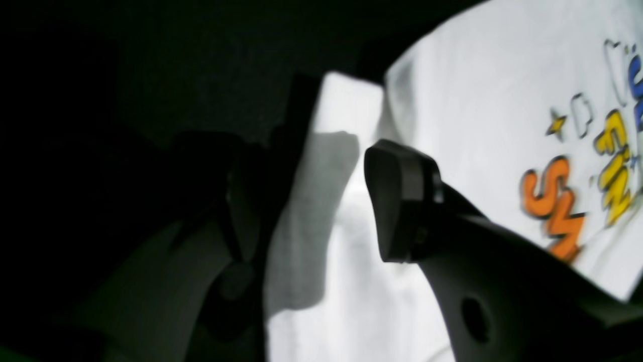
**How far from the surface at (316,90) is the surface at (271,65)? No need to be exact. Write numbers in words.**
twenty-three millimetres

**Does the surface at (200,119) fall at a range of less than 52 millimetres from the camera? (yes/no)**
no

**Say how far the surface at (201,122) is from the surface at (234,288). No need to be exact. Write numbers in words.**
seventy-three millimetres

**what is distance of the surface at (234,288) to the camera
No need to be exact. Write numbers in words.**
one hundred twenty-two millimetres

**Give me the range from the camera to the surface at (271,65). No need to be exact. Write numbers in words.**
one hundred twenty-two millimetres

